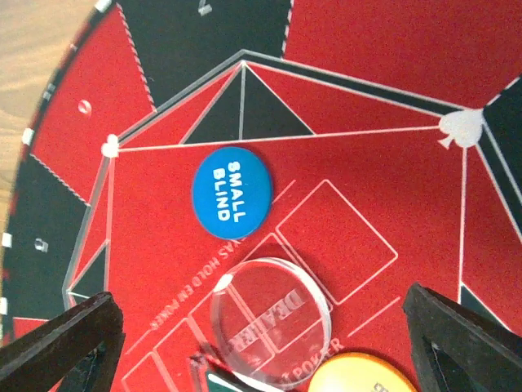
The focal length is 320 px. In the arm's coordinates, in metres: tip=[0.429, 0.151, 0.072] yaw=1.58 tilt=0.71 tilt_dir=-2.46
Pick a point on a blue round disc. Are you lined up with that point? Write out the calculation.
Blue round disc: at (232, 183)
Spot straight below the gripper: (322, 277)
Error right in the picture: about -0.045 m
Error up in the picture: about 0.046 m
Picture right, in the arm's axes = (cos(yaw), sin(yaw)) = (cos(1.58), sin(1.58)) = (-0.009, 1.000)
Picture up, in the arm's axes = (-sin(yaw), cos(yaw)) = (-1.000, -0.009)
Move = error right * picture right + error up * picture up = -0.045 * (-0.009, 1.000) + 0.046 * (-1.000, -0.009) = (-0.046, -0.045) m
New position = tip + move = (0.429, 0.151) + (-0.046, -0.045) = (0.383, 0.106) m
Length of the move = sqrt((-0.046)^2 + (-0.045)^2) = 0.064 m
Lined up (within 0.02 m)? 0.064 >= 0.02, so no
